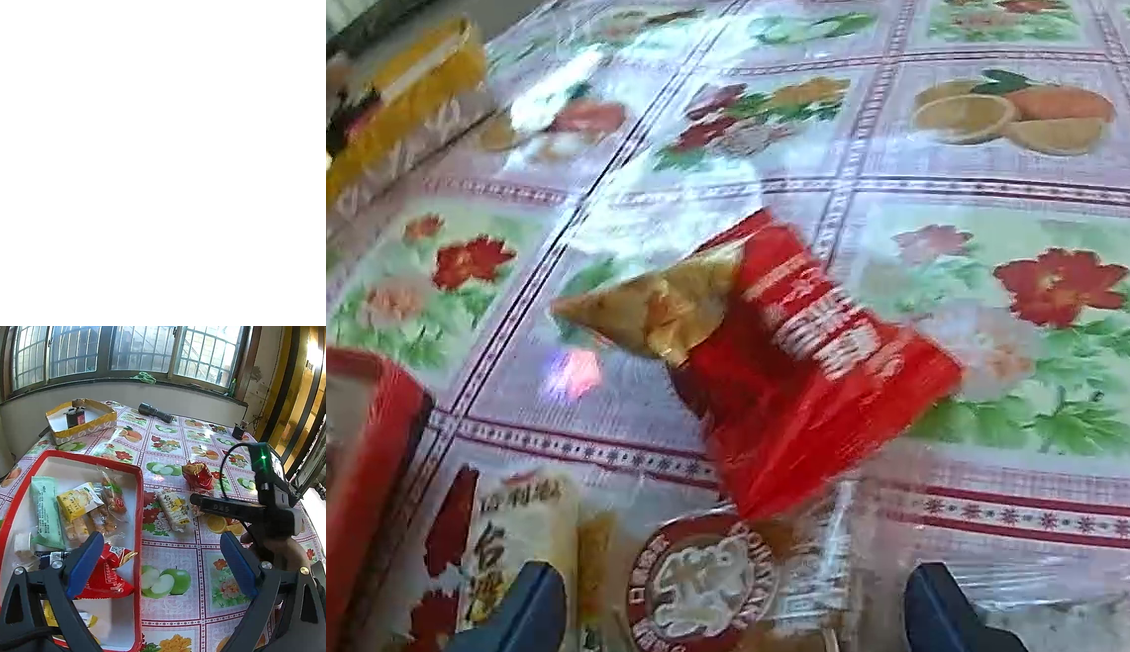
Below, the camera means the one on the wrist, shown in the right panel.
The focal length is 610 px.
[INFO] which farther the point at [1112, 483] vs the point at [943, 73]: the point at [943, 73]
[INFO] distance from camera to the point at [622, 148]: 29.4 cm
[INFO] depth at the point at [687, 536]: 11.6 cm
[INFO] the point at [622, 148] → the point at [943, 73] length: 16.0 cm
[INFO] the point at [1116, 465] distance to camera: 11.8 cm
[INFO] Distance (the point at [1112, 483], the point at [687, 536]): 9.6 cm
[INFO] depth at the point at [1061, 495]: 11.9 cm
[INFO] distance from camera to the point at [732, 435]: 12.1 cm
